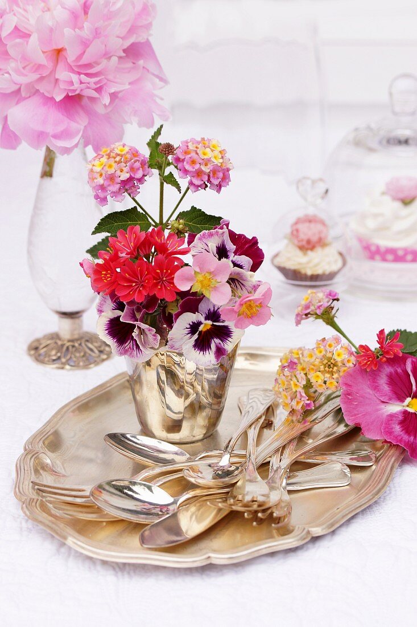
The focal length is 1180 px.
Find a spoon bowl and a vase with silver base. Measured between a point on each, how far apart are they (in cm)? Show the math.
Spoon bowl: at (133, 500), depth ≈ 71.8 cm
Vase with silver base: at (63, 261), depth ≈ 95.2 cm
Gap across the image ≈ 17.2 cm
Depth gap = 95.2 - 71.8 = 23.4 cm
Distance = sqrt(gap across the image^2 + depth gap^2) = sqrt(17.2^2 + 23.4^2) = 29.0 cm
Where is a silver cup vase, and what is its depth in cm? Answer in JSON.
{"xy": [180, 395], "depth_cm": 79.4}
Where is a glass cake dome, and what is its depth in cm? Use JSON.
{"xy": [307, 240], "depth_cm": 109.9}
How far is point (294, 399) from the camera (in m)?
0.809
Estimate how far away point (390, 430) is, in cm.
78.3
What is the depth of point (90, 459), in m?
0.795
